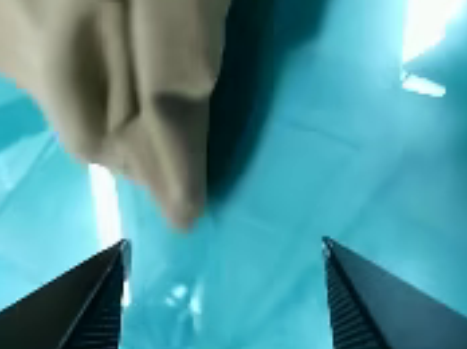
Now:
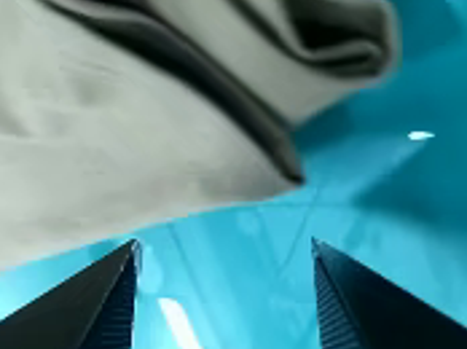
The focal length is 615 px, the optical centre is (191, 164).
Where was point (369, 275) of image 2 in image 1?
on the gripper
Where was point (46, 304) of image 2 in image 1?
on the gripper
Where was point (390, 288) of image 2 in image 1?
on the gripper
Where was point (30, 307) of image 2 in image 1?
on the gripper
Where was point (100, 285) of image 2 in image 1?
on the gripper
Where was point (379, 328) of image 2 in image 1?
on the gripper
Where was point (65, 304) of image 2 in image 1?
on the gripper
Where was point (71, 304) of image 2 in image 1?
on the gripper
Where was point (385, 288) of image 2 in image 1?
on the gripper
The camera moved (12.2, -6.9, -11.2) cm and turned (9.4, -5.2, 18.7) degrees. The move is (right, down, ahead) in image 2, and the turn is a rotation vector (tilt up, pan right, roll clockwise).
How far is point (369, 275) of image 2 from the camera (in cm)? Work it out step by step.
In image 1: it moves with the camera, so can't triangulate
Depth by eye ~ 14.0 cm
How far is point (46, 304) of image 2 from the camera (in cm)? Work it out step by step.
In image 1: it moves with the camera, so can't triangulate
Depth by eye ~ 12.5 cm
